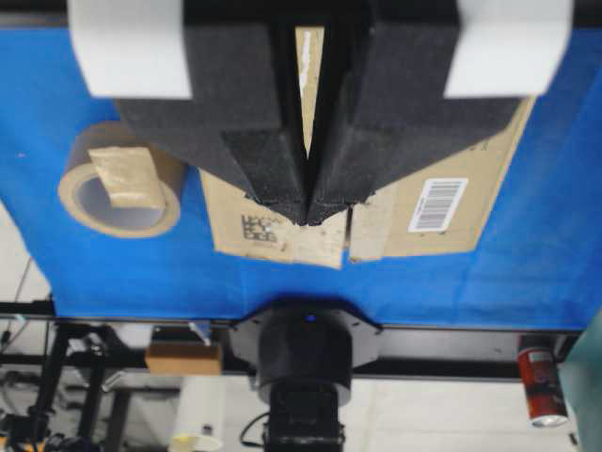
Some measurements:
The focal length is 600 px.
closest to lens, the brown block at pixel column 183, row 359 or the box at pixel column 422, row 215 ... the box
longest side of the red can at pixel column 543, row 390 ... 12.0 centimetres
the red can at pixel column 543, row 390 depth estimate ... 88.5 centimetres
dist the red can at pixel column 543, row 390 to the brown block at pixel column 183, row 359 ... 53.9 centimetres
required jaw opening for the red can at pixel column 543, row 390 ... 4.9 centimetres
